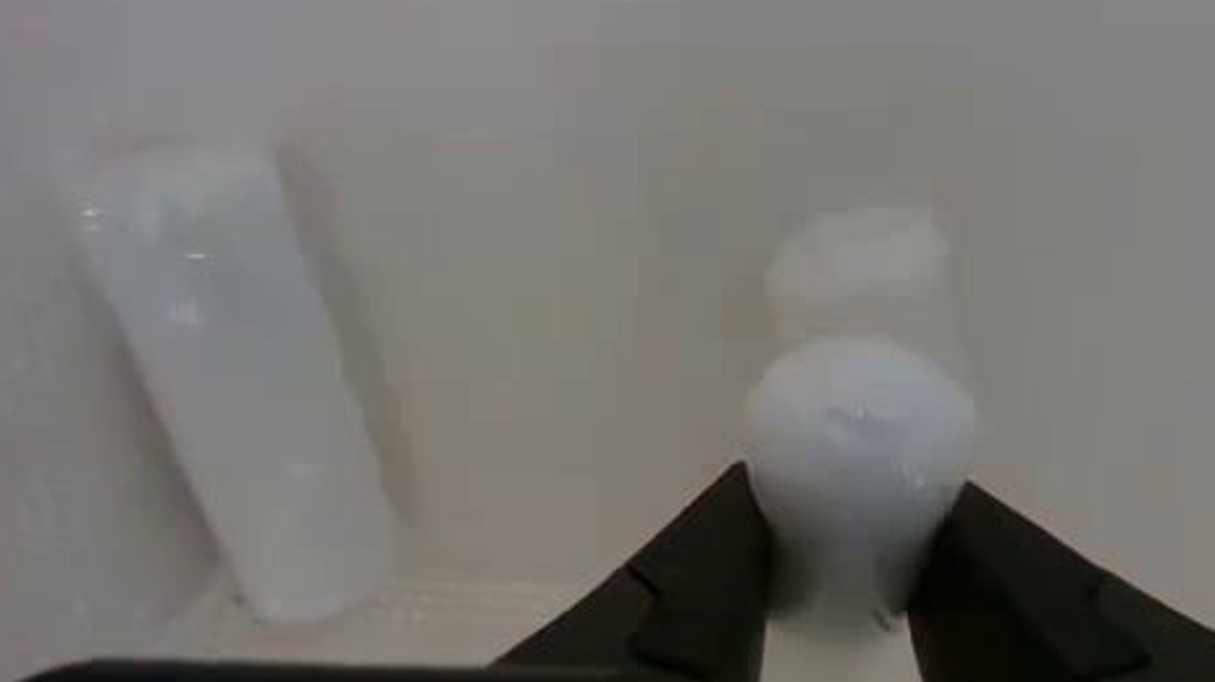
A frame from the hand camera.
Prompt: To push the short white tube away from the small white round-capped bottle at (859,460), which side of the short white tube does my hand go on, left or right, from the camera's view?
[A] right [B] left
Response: A

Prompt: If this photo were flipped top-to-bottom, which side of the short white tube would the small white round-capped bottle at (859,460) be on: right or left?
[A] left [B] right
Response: B

